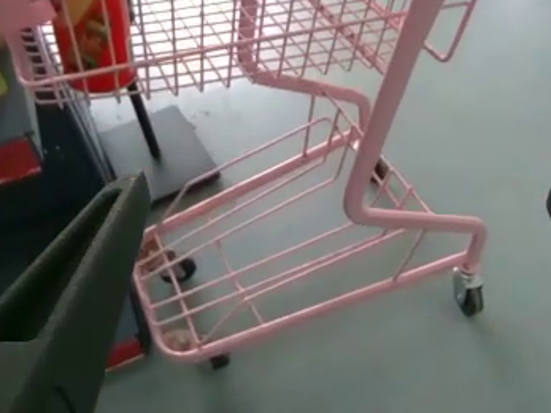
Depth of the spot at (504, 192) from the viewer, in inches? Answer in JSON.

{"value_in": 48.1}

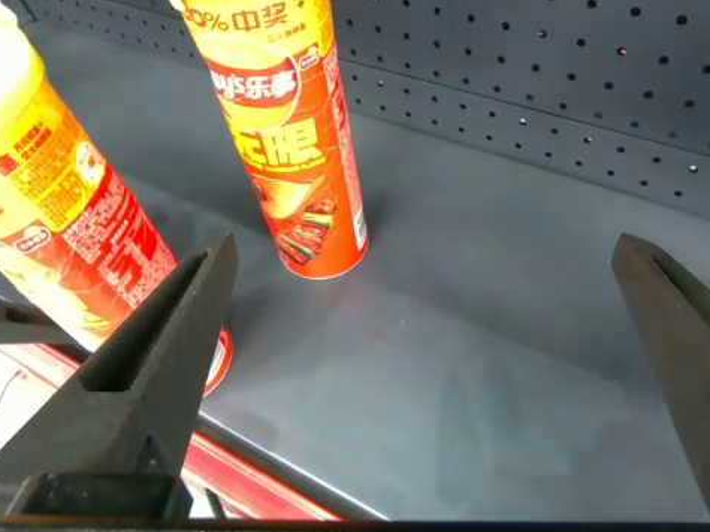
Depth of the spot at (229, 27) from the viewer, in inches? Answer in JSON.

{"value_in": 7.3}

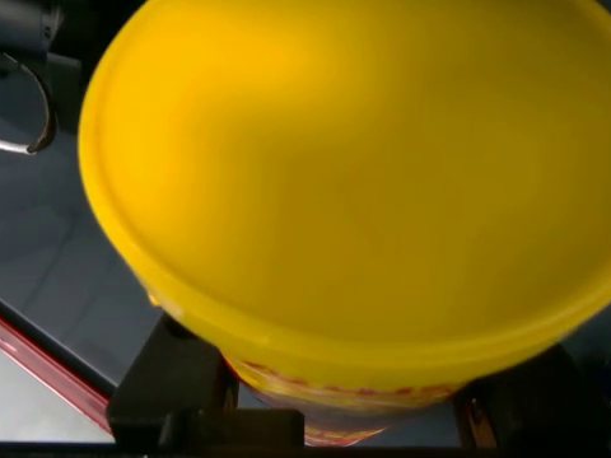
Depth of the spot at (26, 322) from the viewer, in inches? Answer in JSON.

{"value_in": 12.4}

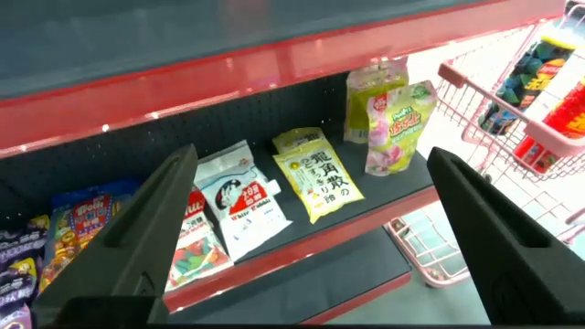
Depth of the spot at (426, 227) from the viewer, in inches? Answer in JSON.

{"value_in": 47.3}

